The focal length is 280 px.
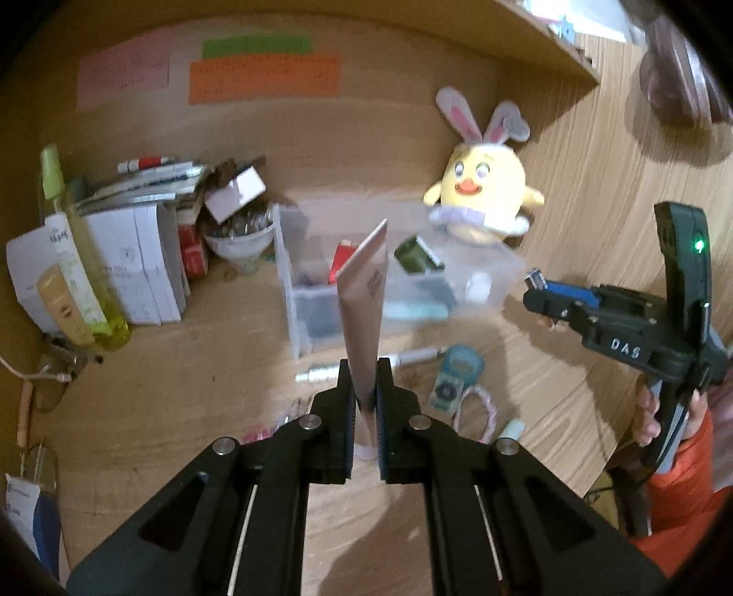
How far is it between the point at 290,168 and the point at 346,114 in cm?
11.6

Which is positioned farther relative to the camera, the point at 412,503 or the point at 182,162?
the point at 182,162

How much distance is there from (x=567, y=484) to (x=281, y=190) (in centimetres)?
49.5

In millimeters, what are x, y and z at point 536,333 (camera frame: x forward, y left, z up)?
(303, -212, -46)

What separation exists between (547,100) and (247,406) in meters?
0.595

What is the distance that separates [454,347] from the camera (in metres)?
0.254

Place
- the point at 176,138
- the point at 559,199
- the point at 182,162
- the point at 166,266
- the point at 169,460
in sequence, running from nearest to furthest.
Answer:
the point at 169,460 → the point at 166,266 → the point at 176,138 → the point at 182,162 → the point at 559,199

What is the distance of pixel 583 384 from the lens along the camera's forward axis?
0.242m

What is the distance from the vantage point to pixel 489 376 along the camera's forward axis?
25.0 cm

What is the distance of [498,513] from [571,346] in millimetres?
337

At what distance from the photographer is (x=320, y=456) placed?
0.066 metres

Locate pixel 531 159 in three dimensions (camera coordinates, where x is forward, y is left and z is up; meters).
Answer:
(0.393, -0.291, 0.242)

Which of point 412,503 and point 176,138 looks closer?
point 412,503

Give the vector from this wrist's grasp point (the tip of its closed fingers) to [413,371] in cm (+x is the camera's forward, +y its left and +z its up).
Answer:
(11.9, -4.3, -3.3)

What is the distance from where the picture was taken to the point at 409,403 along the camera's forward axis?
0.088 m

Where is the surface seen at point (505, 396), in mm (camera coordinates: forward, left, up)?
(232, -132, -94)

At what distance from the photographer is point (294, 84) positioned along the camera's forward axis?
0.952 feet

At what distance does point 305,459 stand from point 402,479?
2.7 centimetres

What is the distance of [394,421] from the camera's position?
78mm

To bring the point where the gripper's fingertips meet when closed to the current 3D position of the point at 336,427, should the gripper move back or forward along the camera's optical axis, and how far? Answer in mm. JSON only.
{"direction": "back", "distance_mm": 55}

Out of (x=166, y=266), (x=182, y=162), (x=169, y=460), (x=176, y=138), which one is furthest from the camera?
(x=182, y=162)

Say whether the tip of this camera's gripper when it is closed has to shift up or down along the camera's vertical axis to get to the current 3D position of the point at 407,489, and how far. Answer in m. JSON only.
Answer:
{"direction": "down", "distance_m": 0.101}

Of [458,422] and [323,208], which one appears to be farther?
[323,208]

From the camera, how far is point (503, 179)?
368mm

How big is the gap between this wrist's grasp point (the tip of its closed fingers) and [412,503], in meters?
0.116

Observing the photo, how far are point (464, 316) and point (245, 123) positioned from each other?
1.220ft

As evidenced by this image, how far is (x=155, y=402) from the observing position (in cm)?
18.1
